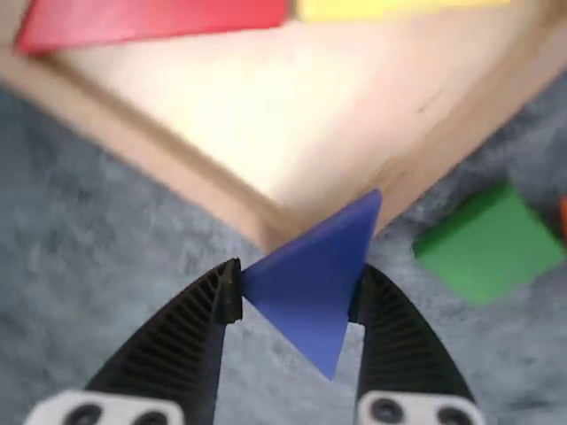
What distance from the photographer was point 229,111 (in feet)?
0.39

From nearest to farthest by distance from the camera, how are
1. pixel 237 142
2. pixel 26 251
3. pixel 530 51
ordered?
pixel 530 51 < pixel 237 142 < pixel 26 251

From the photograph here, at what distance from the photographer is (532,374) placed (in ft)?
0.59

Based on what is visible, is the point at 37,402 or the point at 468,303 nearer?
the point at 468,303

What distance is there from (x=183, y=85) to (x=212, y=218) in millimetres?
46

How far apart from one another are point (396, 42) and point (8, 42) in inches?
4.07

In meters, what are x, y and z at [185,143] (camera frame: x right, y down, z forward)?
(-0.033, -0.021, 0.124)

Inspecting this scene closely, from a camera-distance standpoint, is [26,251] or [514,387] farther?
[514,387]

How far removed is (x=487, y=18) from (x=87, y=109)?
0.11m

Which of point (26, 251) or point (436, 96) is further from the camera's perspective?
point (26, 251)

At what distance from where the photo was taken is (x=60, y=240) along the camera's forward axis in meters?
0.15

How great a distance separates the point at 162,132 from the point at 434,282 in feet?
0.37

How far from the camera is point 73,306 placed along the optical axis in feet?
0.54

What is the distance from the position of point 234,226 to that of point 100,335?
8.9 cm

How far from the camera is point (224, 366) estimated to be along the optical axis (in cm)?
18.1

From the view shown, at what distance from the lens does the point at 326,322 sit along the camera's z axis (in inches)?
5.10

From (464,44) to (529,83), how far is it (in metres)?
0.02

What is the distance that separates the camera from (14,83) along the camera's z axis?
111 millimetres

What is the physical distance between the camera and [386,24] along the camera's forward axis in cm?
10.6

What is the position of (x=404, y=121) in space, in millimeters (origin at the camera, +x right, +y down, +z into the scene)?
(33, -27, 119)

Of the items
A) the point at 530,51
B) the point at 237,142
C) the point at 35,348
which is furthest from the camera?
the point at 35,348

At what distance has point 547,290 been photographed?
0.15m

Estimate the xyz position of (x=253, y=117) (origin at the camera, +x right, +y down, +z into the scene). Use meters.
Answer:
(-0.012, -0.029, 0.120)
